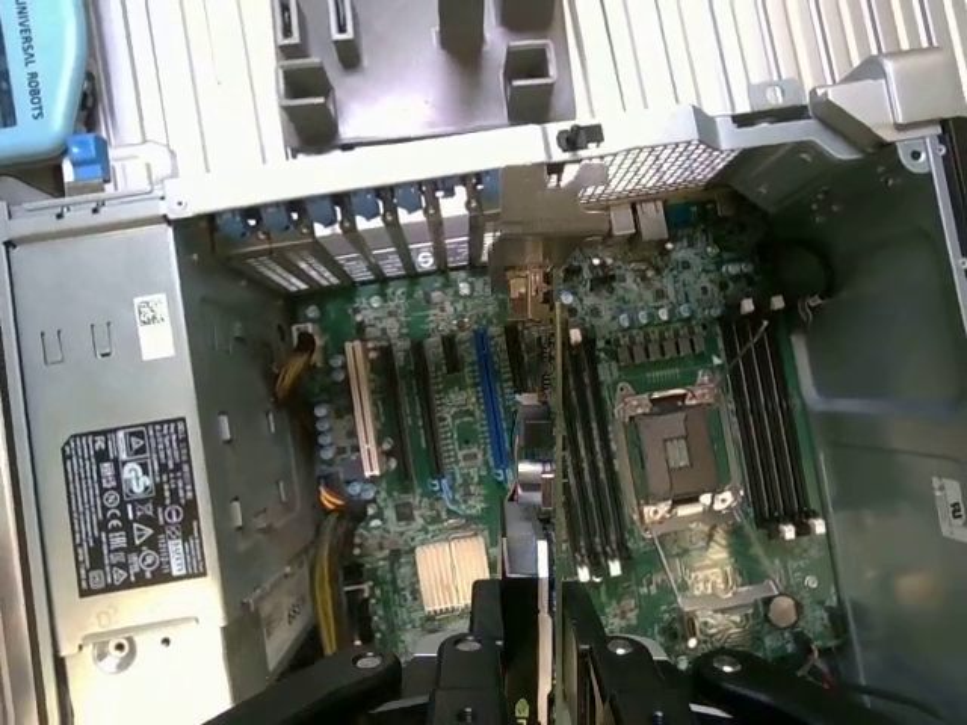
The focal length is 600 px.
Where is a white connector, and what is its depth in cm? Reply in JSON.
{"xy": [360, 410], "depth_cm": 37.4}
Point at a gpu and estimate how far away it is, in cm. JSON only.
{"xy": [522, 549], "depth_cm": 12.9}
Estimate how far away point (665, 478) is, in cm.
38.6
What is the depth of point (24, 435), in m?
0.233
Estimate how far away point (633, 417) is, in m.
0.388
